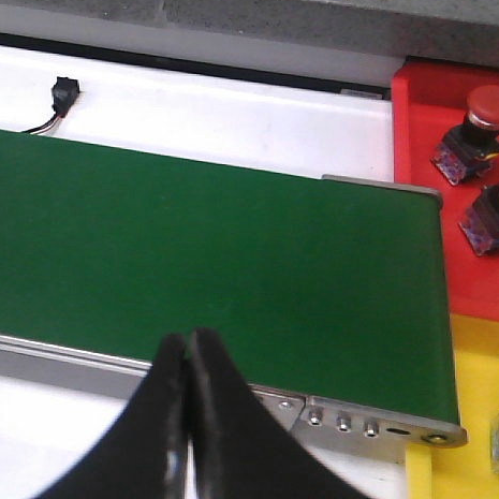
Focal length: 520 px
Left or right of the gripper: the red tray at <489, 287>? Format: JSON
=> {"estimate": "right"}
Robot: what's my move to the red button at <494, 104> in my own frame, on all axes in m? Format: JSON Positive means right and up and forward.
=> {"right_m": 0.224, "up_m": 0.021, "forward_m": 0.292}
What's the depth to the red tray in m? Format: JSON
=> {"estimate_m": 0.383}
